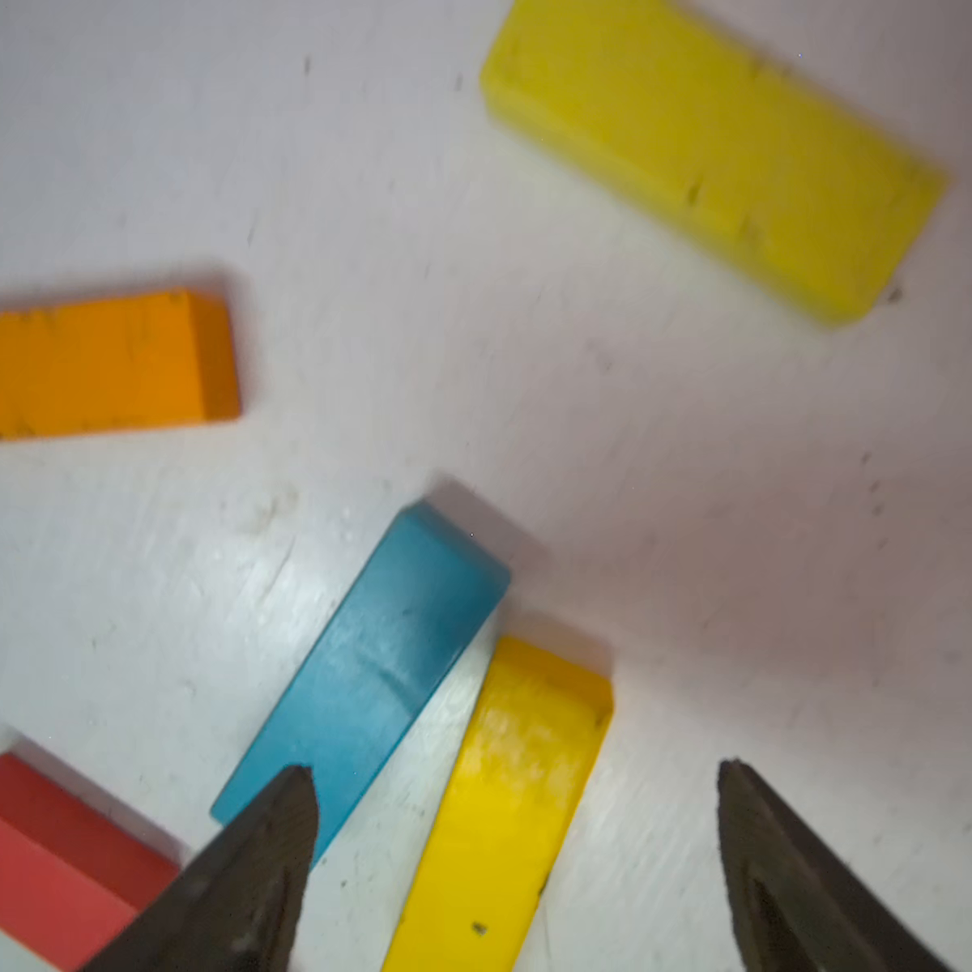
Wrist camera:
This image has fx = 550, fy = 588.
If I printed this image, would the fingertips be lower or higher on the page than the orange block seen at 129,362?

lower

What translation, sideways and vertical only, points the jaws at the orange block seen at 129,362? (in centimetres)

left 9.0 centimetres, up 5.7 centimetres

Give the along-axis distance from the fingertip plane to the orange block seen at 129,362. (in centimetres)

about 5.7 centimetres

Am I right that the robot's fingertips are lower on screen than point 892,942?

no

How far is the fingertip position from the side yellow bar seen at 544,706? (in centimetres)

about 2.8 centimetres

